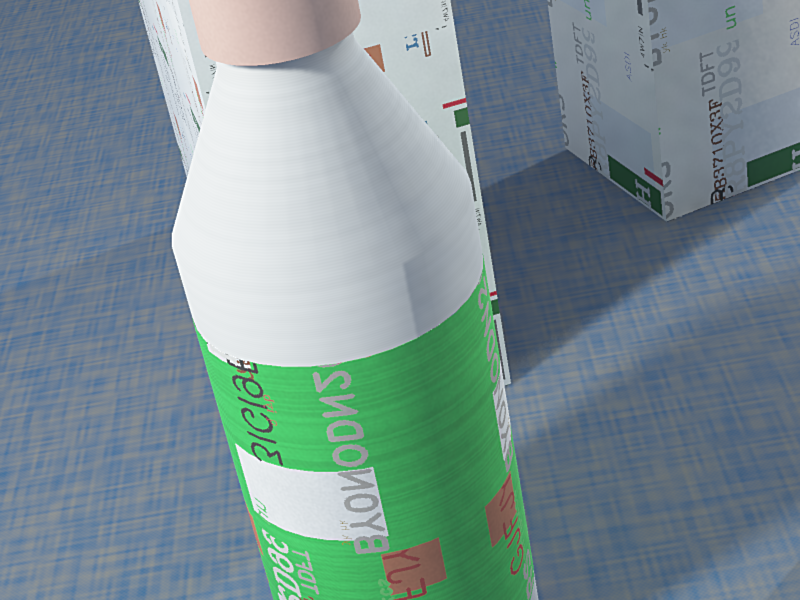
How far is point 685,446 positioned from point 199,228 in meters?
0.171

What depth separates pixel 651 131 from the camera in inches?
19.14

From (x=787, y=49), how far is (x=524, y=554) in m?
0.224

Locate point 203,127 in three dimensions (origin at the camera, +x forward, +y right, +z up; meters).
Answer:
(0.286, -0.037, 0.032)

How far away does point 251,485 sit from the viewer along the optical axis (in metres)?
0.315

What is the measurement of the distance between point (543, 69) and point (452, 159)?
0.329 m

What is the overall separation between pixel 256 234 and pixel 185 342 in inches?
8.54

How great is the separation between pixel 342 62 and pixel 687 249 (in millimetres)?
233

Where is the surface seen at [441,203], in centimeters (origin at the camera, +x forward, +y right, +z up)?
(28.5, 0.8, 1.8)

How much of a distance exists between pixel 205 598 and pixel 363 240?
0.145m

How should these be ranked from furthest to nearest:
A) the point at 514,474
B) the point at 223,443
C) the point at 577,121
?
the point at 577,121 → the point at 223,443 → the point at 514,474

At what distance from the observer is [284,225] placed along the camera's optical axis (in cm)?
27.5

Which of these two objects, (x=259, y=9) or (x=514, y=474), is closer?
(x=259, y=9)

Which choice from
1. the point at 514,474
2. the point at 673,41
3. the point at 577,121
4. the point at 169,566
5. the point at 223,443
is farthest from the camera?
the point at 577,121

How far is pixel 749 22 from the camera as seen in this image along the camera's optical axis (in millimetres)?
477

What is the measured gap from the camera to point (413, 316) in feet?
0.932

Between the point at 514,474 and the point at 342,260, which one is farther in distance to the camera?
the point at 514,474

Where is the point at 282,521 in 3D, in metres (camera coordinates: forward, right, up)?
(0.313, -0.024, -0.045)

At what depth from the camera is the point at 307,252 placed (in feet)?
0.901

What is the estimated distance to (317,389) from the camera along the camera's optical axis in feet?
0.942

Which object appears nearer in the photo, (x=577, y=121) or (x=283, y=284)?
(x=283, y=284)

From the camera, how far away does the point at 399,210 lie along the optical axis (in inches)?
10.96

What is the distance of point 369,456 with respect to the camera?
296 mm
